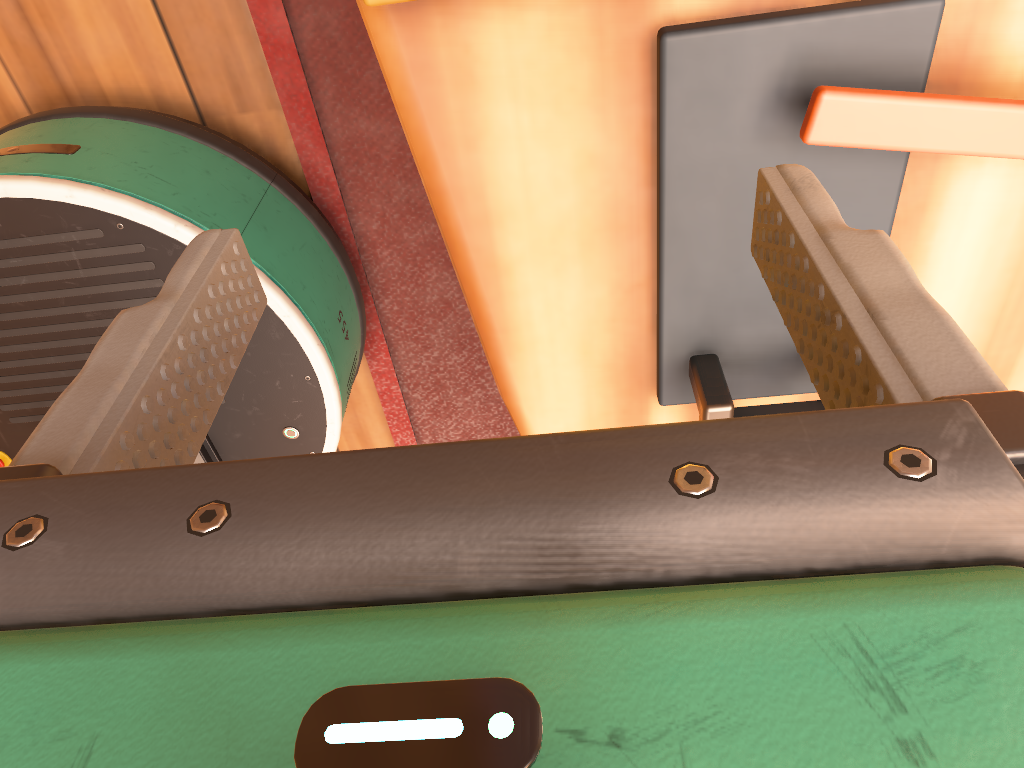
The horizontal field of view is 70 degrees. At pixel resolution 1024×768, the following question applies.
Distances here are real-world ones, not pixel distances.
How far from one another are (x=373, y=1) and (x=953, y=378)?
14.8 centimetres

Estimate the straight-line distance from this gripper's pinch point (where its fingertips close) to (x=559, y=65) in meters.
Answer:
0.067

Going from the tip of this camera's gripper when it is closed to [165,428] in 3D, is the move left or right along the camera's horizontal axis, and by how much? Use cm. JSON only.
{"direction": "left", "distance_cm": 5.6}

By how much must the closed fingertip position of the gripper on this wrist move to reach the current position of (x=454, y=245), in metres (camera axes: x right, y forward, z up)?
(-0.015, 0.075, 0.013)

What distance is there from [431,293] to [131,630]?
1054mm

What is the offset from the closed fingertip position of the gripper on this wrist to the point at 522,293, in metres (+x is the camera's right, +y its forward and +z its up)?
(0.007, 0.084, -0.002)

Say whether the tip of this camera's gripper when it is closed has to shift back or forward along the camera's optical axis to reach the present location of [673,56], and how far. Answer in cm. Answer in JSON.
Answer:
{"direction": "forward", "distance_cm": 2.6}

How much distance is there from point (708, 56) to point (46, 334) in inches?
35.02

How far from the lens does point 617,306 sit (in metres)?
0.249

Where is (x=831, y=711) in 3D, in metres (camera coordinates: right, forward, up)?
(0.023, 0.054, -0.024)

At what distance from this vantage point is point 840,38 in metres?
0.185

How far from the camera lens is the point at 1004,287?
24.3 centimetres

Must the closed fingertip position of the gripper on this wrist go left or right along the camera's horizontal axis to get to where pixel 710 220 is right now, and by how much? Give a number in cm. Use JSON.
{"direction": "right", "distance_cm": 6.3}

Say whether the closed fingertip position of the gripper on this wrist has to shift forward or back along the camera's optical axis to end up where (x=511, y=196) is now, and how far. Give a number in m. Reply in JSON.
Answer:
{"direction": "forward", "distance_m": 0.061}

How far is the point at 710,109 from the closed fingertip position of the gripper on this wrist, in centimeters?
7.9

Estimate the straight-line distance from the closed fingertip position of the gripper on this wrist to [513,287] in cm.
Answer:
8.3

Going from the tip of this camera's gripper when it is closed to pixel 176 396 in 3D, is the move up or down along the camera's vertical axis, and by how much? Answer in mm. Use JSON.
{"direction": "down", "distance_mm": 34}

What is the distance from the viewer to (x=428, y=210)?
1.015m

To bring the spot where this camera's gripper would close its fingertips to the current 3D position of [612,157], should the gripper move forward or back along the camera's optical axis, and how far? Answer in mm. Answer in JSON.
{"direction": "forward", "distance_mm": 53}

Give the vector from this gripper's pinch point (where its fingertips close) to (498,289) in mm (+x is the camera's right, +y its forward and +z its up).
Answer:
(-1, 83, -1)
